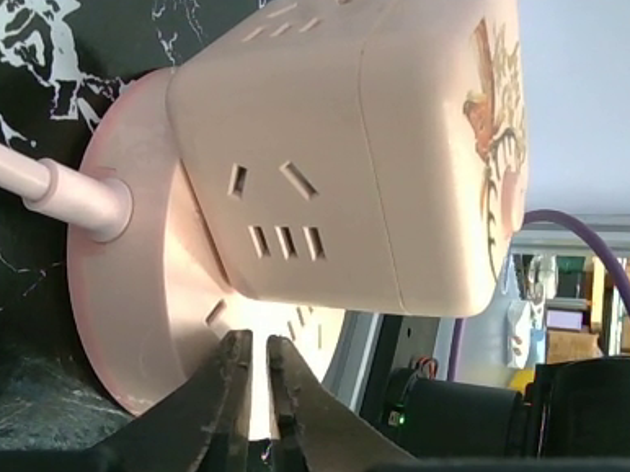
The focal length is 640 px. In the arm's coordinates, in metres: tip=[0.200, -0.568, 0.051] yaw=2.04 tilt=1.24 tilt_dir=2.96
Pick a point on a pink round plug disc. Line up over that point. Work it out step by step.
Pink round plug disc: at (152, 296)
Going straight down, the gripper lands at: (135, 340)
Gap right in the image: about -0.025 m, after correcting for the viewing angle (in raw pixels, the point is right of the landing spot)
Gap up in the image: about 0.014 m
Image right, in the arm's axes = (cos(yaw), sin(yaw)) = (cos(2.04), sin(2.04)) = (-0.452, 0.892)
Image up, in the arm's axes = (-sin(yaw), cos(yaw)) = (-0.892, -0.452)
Move = gap right * image right + gap up * image up = -0.025 * (-0.452, 0.892) + 0.014 * (-0.892, -0.452) = (-0.001, -0.029) m
Target = tip + move = (0.200, -0.568) + (-0.001, -0.029) = (0.199, -0.597) m
Distance to move = sqrt((-0.001)^2 + (-0.029)^2) = 0.029 m
Lined up before the move (within 0.02 m)? 0.029 >= 0.02, so no
